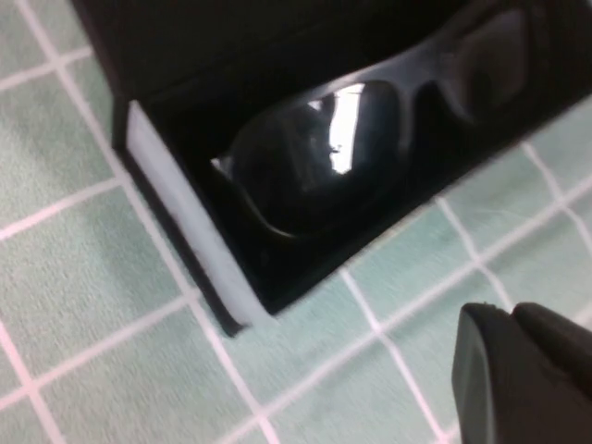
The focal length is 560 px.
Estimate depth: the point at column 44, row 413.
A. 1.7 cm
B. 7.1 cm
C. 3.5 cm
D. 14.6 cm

D

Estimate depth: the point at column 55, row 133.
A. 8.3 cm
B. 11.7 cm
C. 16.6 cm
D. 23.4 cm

C

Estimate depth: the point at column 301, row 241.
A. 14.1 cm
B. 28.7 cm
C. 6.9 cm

A

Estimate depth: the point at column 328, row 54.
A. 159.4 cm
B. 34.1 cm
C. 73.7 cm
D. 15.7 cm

D

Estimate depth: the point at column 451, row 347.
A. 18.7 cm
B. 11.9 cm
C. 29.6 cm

A

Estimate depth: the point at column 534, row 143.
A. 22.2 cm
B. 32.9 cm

A

